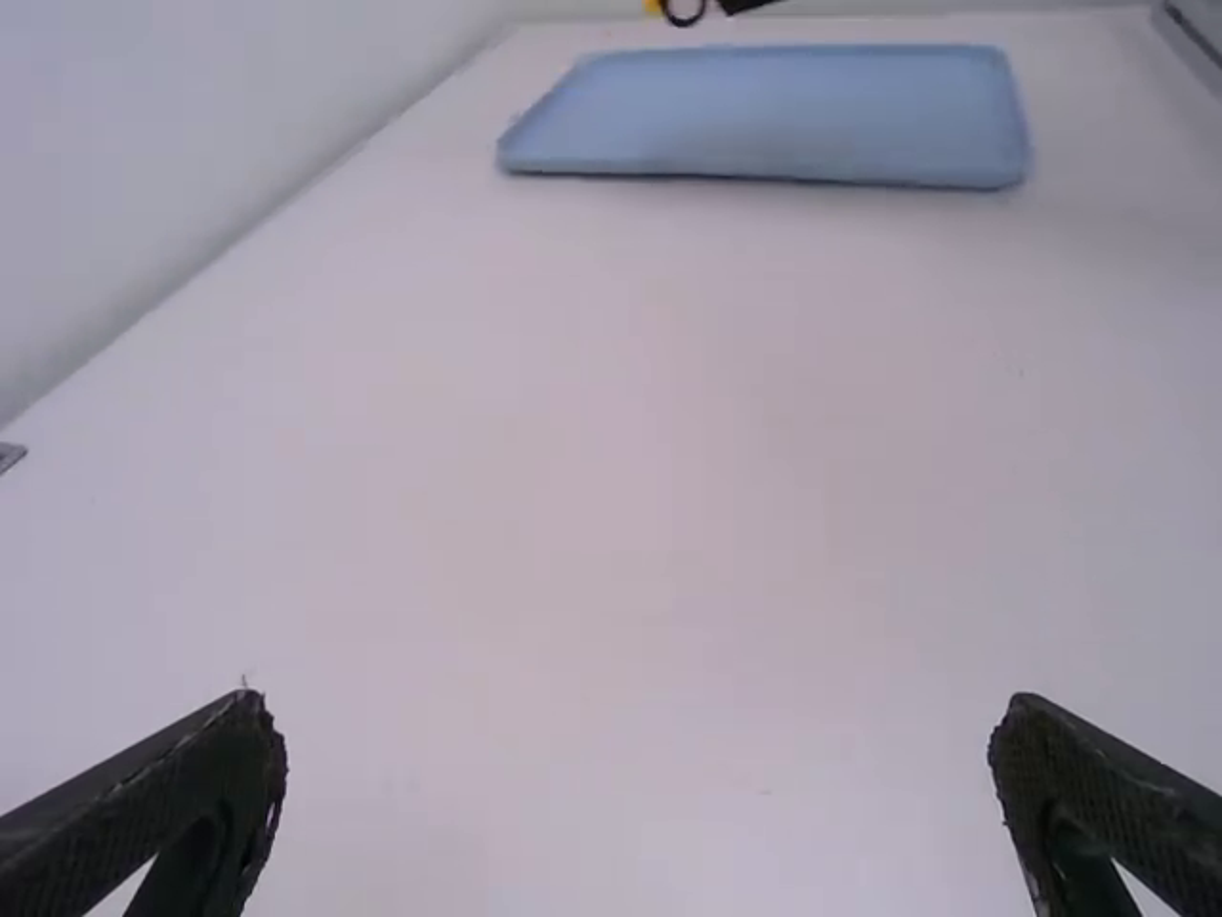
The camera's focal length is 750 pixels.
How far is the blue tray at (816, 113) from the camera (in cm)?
57.8
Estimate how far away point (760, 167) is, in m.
0.50
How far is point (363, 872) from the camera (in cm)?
20.9
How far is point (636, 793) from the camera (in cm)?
21.9
